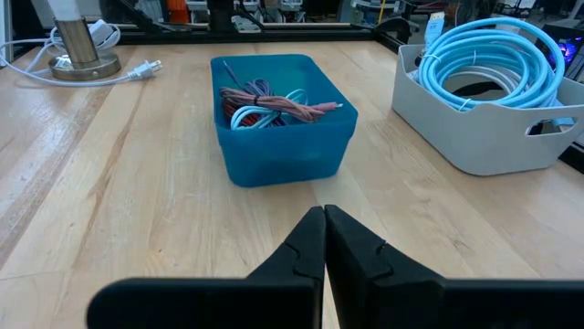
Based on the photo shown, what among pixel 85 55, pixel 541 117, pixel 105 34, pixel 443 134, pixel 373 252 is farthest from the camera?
pixel 105 34

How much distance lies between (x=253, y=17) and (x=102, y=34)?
0.310 meters

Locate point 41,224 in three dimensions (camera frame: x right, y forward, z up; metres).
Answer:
(-0.203, 0.234, -0.047)

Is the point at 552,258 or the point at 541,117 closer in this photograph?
the point at 552,258

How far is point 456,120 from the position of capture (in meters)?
0.299

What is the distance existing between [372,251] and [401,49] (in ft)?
1.272

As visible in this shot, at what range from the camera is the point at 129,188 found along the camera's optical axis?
0.271 metres

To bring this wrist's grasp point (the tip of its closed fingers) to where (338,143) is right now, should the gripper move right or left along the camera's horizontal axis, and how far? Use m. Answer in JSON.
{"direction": "right", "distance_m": 0.030}

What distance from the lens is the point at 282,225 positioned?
0.246 meters

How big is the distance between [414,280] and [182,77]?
0.503m

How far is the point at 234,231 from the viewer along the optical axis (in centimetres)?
23.8

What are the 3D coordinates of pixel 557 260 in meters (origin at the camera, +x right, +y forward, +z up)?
(0.208, 0.230, -0.075)

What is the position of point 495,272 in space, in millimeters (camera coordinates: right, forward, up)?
(151, 219, -80)

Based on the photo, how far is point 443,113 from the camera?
31.6cm

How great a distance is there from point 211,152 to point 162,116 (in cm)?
11.0

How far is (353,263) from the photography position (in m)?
0.066

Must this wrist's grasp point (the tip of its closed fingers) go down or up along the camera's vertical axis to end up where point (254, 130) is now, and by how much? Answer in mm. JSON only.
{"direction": "up", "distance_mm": 47}

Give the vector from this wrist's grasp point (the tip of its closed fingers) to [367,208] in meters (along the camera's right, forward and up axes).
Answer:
(0.055, 0.156, -0.020)

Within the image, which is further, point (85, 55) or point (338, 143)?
point (85, 55)

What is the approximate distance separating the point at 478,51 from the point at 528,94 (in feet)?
0.319

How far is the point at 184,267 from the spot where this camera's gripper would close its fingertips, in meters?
0.145

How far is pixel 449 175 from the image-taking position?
0.310 m

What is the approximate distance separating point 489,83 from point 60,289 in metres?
0.490

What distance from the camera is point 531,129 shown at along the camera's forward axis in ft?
0.938

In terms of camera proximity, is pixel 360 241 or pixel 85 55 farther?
pixel 85 55

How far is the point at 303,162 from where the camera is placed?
27.3 cm

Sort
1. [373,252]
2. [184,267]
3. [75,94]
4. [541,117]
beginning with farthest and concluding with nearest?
[75,94], [541,117], [184,267], [373,252]
